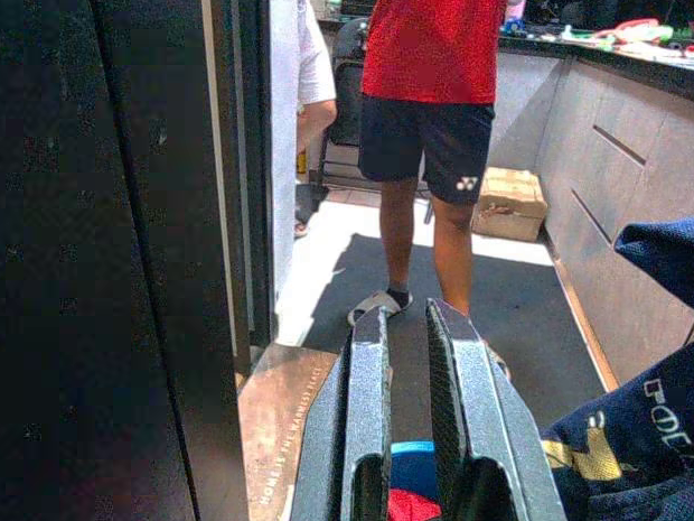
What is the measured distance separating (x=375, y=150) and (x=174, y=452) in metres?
0.970

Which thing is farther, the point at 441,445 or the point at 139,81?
the point at 139,81

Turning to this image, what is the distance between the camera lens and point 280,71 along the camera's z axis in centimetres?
103.5

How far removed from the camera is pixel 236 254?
1.024 m

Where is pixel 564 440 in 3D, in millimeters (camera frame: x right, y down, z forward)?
(127, 105, 261)

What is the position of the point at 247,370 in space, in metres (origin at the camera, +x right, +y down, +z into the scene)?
(-0.257, 0.287, 1.180)

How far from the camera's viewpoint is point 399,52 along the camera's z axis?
3.375 ft

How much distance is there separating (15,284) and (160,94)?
125 mm

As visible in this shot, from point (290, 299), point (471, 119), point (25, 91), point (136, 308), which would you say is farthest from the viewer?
point (290, 299)

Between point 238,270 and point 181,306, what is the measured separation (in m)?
0.753

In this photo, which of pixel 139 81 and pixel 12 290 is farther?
pixel 139 81

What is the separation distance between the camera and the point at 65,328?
19.7 cm

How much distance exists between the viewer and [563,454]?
0.842ft

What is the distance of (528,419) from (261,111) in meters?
0.995

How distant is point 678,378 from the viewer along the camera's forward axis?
20.9 centimetres

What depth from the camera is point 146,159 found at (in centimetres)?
23.8

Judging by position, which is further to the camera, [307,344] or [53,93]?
[307,344]

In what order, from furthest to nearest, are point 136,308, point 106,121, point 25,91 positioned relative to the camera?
point 136,308
point 106,121
point 25,91

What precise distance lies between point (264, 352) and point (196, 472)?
901 mm

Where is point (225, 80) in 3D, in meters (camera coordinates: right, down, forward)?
(-0.226, -0.335, 0.848)

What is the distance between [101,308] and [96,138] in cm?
8.0

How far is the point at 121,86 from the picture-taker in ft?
0.690

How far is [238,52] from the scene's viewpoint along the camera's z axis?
919 mm
